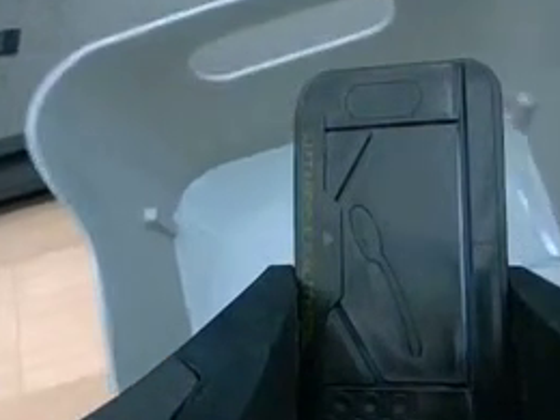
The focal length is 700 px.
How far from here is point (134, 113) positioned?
0.643 ft

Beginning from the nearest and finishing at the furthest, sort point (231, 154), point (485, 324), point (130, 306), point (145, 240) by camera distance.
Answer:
point (485, 324) → point (130, 306) → point (145, 240) → point (231, 154)

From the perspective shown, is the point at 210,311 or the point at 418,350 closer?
the point at 418,350

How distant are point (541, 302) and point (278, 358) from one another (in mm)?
34

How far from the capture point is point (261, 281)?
0.10 meters

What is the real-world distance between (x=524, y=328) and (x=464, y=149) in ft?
0.09

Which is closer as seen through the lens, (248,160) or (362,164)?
(362,164)

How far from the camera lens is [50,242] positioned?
9.97 inches

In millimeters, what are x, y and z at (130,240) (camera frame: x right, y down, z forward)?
(-43, 9, 207)

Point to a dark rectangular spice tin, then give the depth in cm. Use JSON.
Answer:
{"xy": [401, 253], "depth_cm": 9.6}

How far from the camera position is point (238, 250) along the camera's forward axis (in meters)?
0.23

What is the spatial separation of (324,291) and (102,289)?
3.89 inches

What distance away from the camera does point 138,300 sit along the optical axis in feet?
0.66

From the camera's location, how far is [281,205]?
0.23m

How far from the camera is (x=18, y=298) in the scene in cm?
25.0

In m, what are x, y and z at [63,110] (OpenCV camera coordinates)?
(-0.054, -0.025, 0.177)

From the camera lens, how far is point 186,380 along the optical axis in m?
0.07
